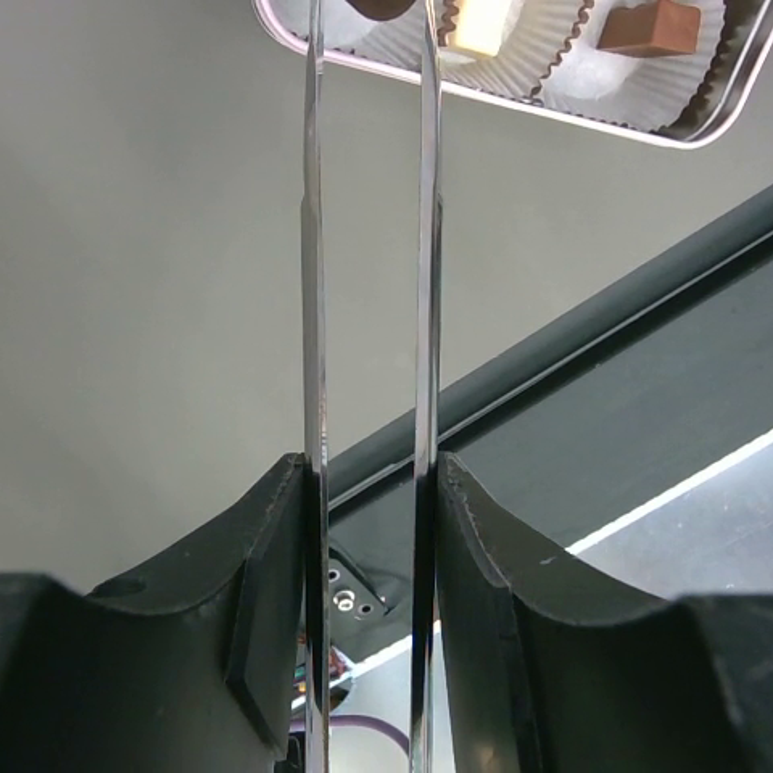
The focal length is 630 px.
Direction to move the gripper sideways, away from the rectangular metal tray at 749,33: left.
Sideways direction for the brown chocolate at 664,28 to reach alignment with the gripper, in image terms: left.
